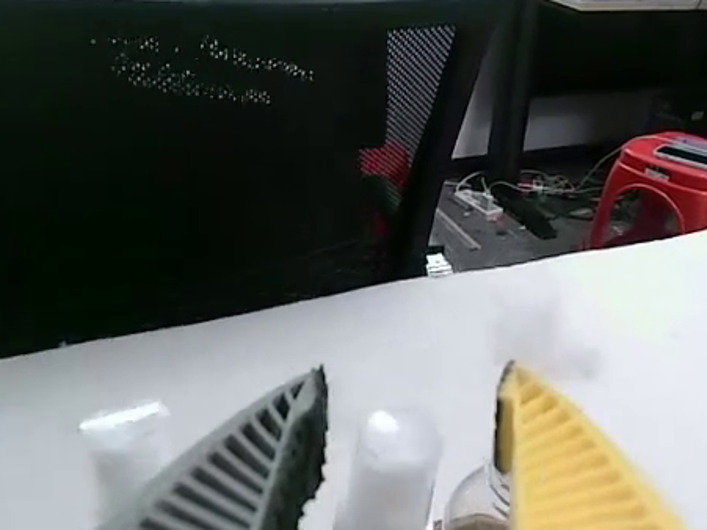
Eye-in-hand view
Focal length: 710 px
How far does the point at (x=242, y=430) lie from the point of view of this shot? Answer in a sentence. The photo places the point at (x=242, y=430) at a depth of 4.2 in.
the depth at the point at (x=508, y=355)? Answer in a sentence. The distance from the camera to the point at (x=508, y=355) is 16.1 in.
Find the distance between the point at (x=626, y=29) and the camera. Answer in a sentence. The camera sees the point at (x=626, y=29) at a depth of 89.2 in.
